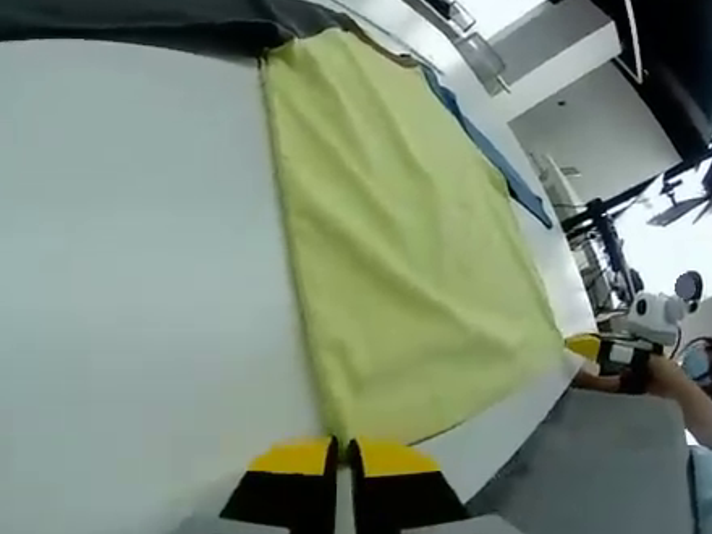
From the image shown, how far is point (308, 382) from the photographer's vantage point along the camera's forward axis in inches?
4.90

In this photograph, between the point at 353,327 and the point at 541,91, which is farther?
the point at 541,91

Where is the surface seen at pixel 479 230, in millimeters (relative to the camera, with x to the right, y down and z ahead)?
(115, -35, 303)

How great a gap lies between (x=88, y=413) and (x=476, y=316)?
0.757 ft

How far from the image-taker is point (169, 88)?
0.438 ft

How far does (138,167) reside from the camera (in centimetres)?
11.0

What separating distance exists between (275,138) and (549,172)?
249.2cm

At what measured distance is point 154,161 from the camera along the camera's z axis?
0.116 metres

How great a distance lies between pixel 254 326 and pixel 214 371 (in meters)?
0.024

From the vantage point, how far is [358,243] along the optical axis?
0.173 m

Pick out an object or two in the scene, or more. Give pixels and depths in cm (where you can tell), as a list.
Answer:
- pale yellow cloth garment [397,246]: 19.6 cm
- long dark grey cloth [81,8]

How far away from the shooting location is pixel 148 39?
13.5 cm

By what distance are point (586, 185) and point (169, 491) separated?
17.174 ft

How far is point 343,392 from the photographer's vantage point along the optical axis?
0.433 ft

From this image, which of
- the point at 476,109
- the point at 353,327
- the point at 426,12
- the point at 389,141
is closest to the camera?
the point at 353,327

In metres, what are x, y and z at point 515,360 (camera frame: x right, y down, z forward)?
(0.134, 0.075, 0.256)

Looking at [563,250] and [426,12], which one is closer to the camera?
[563,250]

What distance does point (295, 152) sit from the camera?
171 millimetres
